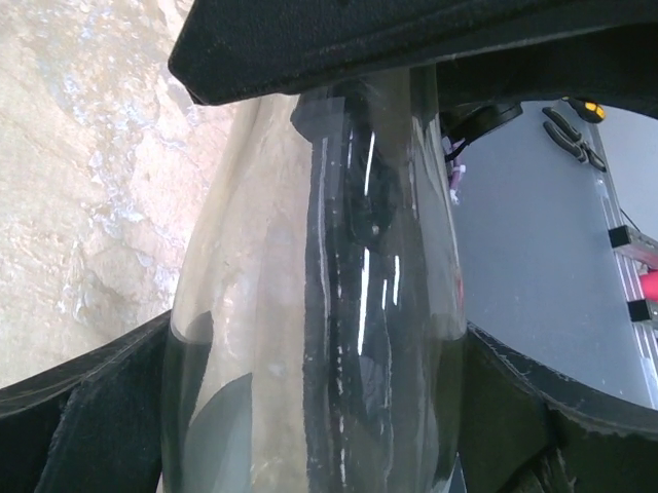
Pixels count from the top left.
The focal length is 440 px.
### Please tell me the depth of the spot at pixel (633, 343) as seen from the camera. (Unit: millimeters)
I'd say 585 millimeters.

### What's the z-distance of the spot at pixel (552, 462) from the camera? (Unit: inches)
Looks like 2.8 inches.

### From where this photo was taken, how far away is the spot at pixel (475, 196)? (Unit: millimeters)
457 millimeters.

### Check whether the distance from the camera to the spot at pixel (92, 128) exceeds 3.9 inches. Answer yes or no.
Yes

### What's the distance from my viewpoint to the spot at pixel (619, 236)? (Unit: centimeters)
Around 63.8 centimeters.

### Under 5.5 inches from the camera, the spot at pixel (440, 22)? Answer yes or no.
Yes

